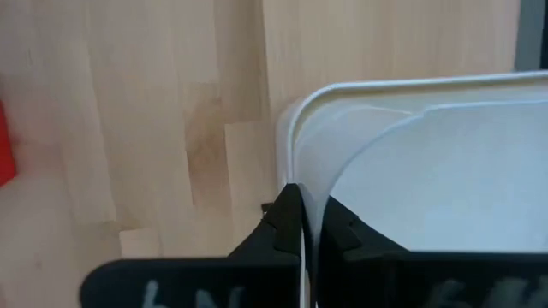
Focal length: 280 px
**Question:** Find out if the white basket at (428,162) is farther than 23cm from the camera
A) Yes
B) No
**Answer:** B

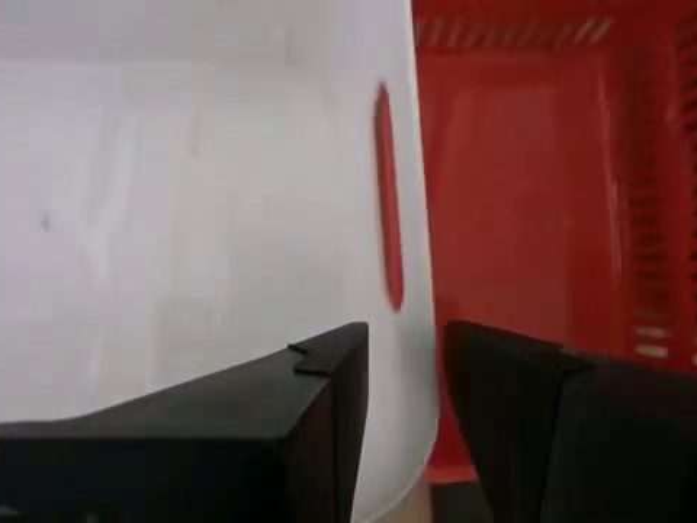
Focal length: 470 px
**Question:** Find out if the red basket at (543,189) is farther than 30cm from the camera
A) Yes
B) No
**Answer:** B

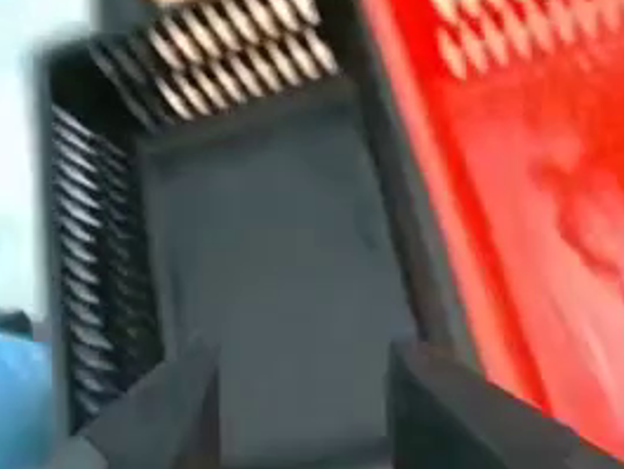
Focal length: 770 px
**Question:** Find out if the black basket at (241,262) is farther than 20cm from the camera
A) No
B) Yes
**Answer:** B

